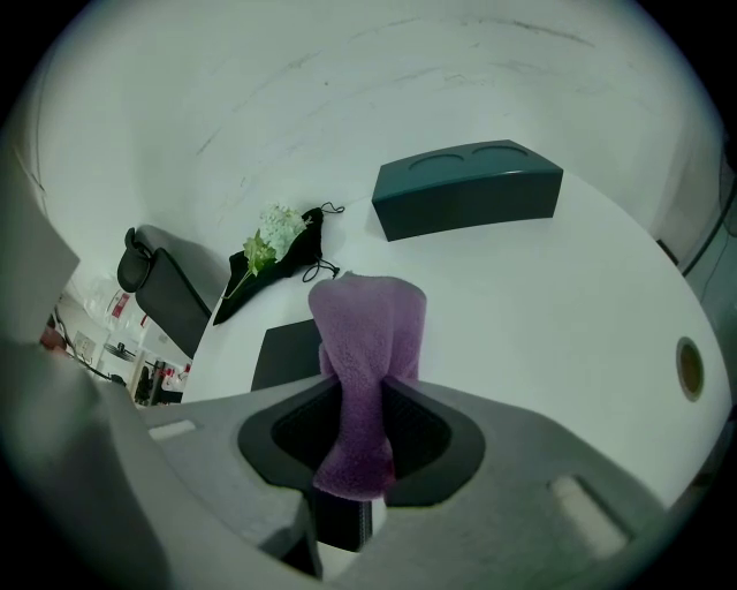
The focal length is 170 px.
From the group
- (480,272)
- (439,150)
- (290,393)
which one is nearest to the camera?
(290,393)

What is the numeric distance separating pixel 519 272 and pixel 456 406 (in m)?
0.156

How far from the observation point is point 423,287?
180 millimetres

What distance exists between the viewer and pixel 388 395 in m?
0.092

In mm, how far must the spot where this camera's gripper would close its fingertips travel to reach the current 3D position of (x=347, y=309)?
42

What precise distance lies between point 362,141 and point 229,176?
0.323m

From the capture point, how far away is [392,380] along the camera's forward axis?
0.096m

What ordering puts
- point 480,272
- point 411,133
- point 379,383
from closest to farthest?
point 379,383 < point 480,272 < point 411,133

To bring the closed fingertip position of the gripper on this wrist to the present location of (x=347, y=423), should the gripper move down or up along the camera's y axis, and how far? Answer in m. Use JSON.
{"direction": "down", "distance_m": 0.028}

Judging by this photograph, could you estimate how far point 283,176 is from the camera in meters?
0.331

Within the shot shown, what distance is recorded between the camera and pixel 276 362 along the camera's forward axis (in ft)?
0.598

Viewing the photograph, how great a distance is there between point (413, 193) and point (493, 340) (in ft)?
0.571

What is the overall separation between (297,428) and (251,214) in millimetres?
508

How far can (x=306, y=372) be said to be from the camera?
159mm

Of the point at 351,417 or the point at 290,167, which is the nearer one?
the point at 351,417

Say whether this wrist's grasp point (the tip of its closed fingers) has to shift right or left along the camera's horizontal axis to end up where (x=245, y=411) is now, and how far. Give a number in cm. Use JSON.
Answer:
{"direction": "left", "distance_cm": 4.1}

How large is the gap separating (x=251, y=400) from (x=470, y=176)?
0.859 feet

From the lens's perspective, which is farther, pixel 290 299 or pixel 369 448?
pixel 290 299

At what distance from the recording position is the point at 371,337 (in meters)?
0.105

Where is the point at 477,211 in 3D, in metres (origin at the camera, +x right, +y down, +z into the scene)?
(0.140, -0.099, 0.182)

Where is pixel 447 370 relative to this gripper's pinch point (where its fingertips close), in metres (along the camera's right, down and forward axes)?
(0.073, 0.010, 0.017)

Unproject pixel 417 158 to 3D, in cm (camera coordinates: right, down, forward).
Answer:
(8.7, -22.1, 24.0)

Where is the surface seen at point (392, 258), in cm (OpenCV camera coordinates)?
(3.6, -4.4, 22.5)

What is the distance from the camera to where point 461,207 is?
7.25 inches

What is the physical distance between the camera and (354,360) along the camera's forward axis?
100mm

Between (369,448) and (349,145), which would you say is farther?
(349,145)

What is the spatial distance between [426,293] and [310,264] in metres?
0.203
